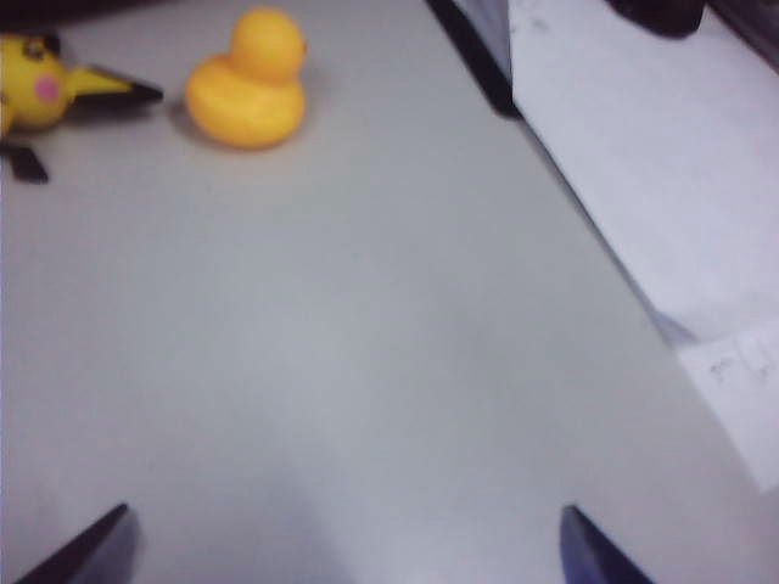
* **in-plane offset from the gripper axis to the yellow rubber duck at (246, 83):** 5.0 centimeters to the left, 4.7 centimeters up
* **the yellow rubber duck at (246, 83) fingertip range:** 17.1 centimeters
